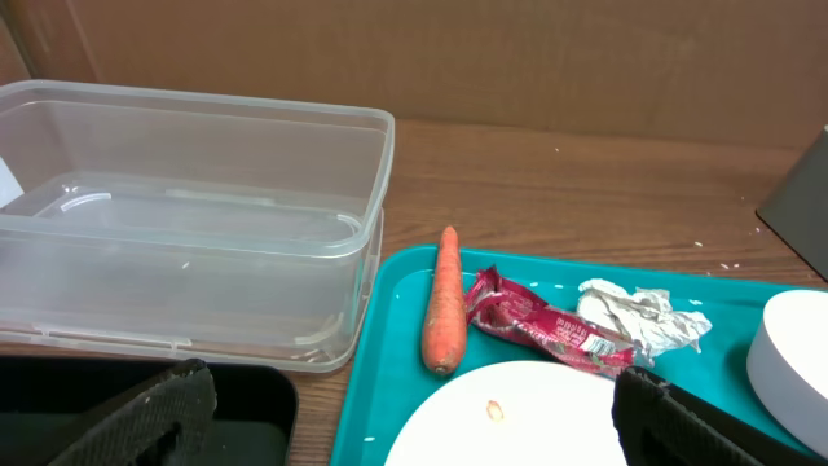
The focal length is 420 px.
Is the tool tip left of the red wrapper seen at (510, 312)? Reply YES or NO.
YES
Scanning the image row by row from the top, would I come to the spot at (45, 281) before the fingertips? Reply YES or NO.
YES
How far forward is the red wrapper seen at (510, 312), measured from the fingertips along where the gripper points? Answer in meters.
0.166 meters
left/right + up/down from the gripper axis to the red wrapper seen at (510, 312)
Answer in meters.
0.066 meters to the right and 0.104 meters down
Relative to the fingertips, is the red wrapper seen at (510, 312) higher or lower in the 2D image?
higher
